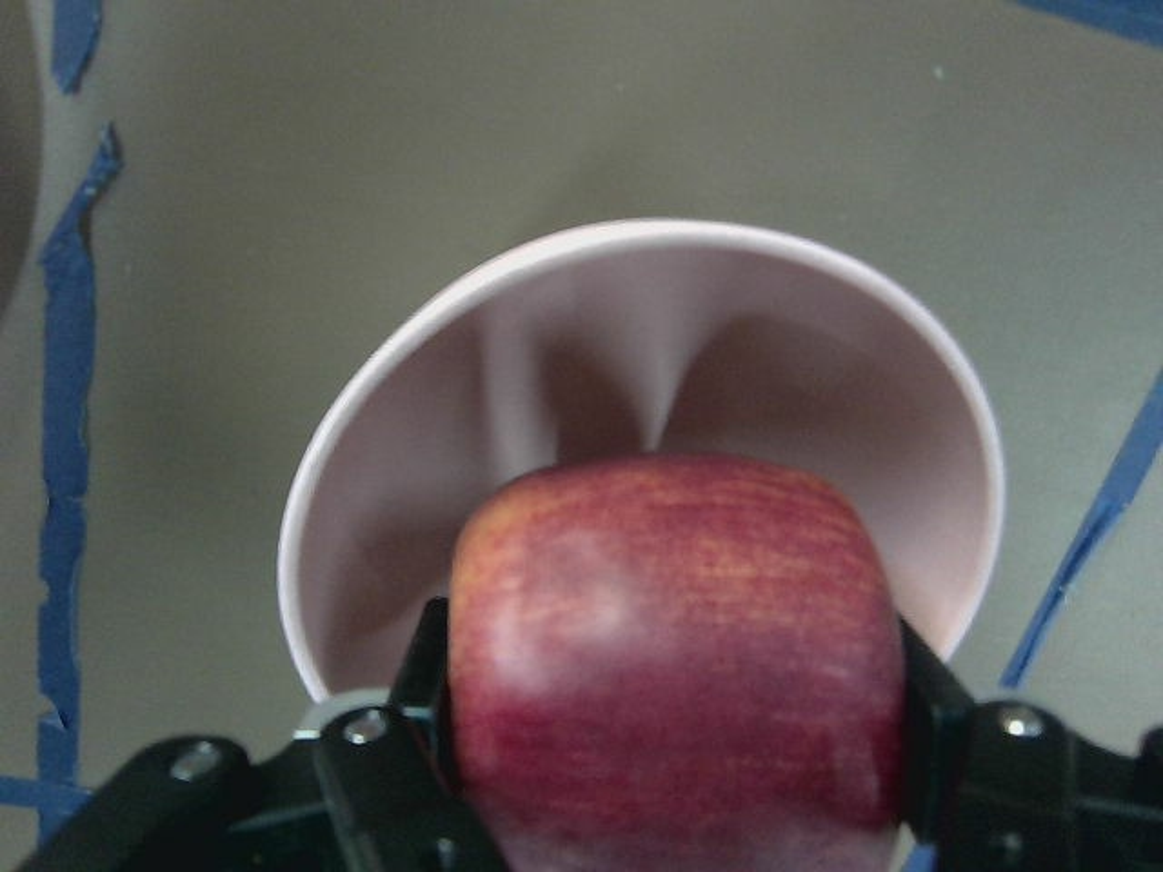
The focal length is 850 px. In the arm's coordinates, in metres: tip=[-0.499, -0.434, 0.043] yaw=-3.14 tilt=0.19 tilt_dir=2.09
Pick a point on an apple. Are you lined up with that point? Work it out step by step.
Apple: pixel (673, 656)
Where the gripper would land: (657, 639)
Offset right in the image ~ -0.003 m
Offset up in the image ~ 0.022 m
Image right, in the arm's axes = (cos(yaw), sin(yaw)) = (cos(-3.14), sin(-3.14)) = (-1.000, -0.002)
Image up, in the arm's axes = (-sin(yaw), cos(yaw)) = (0.002, -1.000)
Move = offset right * image right + offset up * image up = -0.003 * (-1.000, -0.002) + 0.022 * (0.002, -1.000) = (0.003, -0.022) m
New position = tip + move = (-0.499, -0.434) + (0.003, -0.022) = (-0.496, -0.456) m
Length of the move = sqrt(0.003**2 + (-0.022)**2) = 0.022 m
Lined up (within 0.02 m)? 0.022 >= 0.02, so no
